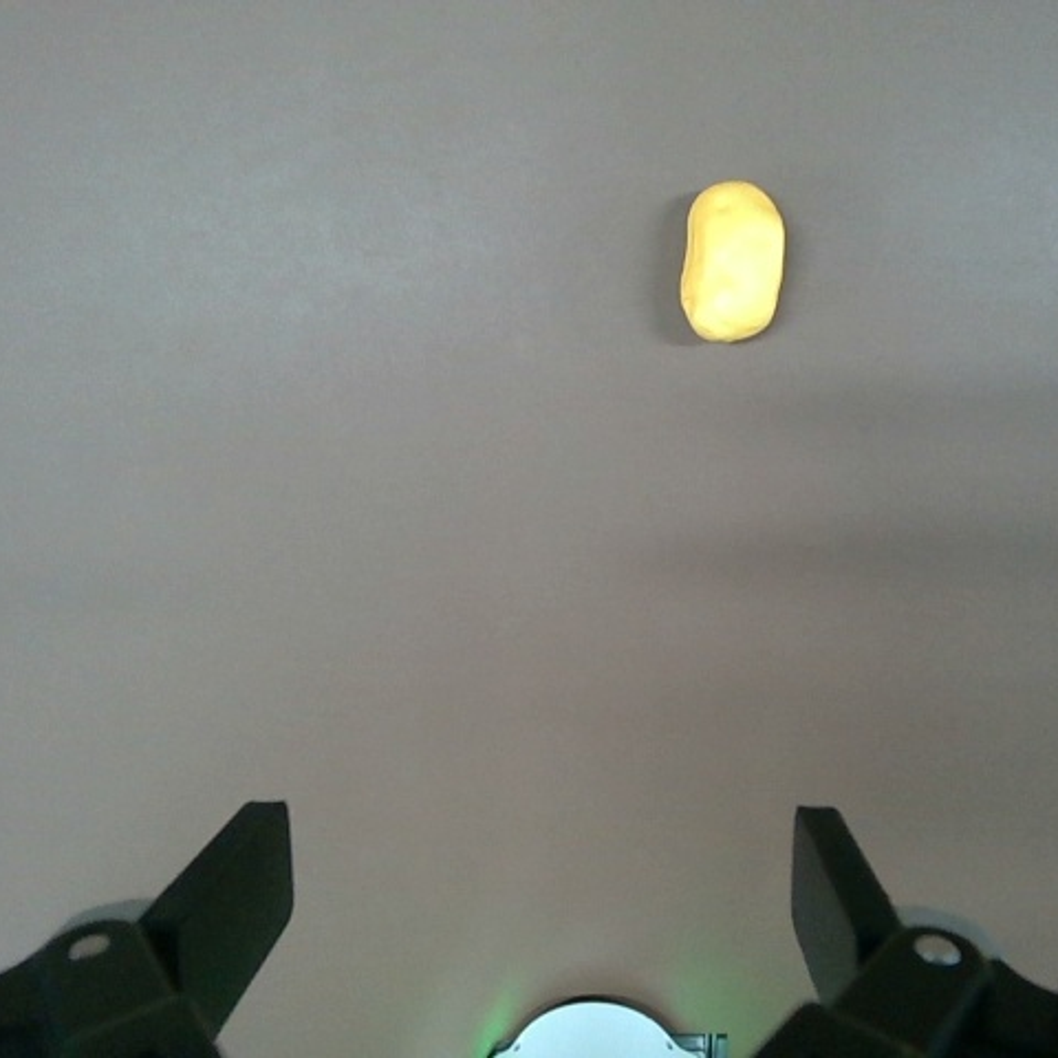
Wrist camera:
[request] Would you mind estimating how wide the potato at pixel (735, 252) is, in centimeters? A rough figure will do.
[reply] Around 6 centimeters
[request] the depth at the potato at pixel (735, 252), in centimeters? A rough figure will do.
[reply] Around 48 centimeters
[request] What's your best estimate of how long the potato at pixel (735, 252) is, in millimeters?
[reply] Around 89 millimeters
